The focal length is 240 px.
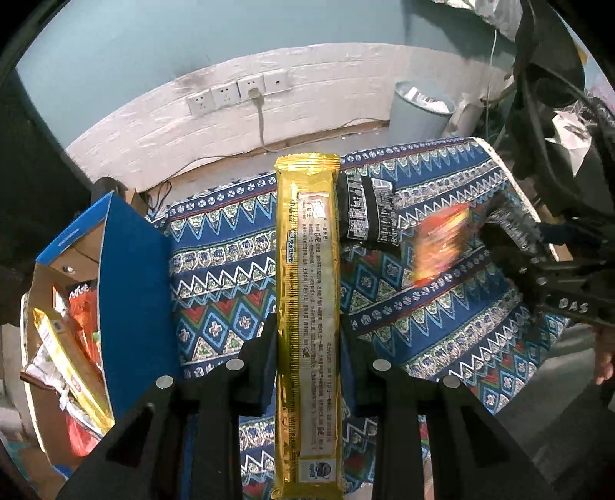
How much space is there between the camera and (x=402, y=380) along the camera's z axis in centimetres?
6.6

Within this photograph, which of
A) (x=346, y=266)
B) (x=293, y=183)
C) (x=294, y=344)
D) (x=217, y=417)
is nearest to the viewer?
(x=217, y=417)

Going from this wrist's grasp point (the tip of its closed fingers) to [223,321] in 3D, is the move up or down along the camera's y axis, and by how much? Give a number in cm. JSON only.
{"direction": "down", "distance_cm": 3.2}

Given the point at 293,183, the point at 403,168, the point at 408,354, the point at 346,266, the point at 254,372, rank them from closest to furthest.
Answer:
the point at 254,372 → the point at 293,183 → the point at 408,354 → the point at 346,266 → the point at 403,168

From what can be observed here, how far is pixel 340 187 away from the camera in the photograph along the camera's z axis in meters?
0.28

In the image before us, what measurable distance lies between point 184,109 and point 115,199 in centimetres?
62.6

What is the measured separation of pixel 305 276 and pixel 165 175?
3.069 feet

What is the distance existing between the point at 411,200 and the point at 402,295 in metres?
0.14

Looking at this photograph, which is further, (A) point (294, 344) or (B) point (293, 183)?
(B) point (293, 183)

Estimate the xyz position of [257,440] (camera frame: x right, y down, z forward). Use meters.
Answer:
(-0.048, 0.181, 0.181)

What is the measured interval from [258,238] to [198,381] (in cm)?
22.5

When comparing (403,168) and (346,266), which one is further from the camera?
(403,168)

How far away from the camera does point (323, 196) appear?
12.2 cm

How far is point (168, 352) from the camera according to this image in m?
0.19

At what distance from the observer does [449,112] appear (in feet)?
1.88

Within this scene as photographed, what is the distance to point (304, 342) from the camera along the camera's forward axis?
99 mm

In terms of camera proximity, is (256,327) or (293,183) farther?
(256,327)

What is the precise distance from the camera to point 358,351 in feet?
0.28

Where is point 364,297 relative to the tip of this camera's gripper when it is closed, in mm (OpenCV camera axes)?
(67, 9, 131)

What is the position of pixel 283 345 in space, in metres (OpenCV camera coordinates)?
(-0.010, 0.038, 0.099)

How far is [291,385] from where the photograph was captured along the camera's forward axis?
9.3 centimetres

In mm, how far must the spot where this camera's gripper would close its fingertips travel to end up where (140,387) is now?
148

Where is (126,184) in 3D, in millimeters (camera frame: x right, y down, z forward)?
(-725, -303, 712)

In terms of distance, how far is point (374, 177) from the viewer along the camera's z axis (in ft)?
1.02

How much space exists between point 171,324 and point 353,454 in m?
0.23

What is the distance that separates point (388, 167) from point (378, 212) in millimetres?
105

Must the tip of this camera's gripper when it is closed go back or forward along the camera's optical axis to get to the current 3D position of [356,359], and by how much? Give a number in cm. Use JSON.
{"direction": "back", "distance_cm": 5.0}
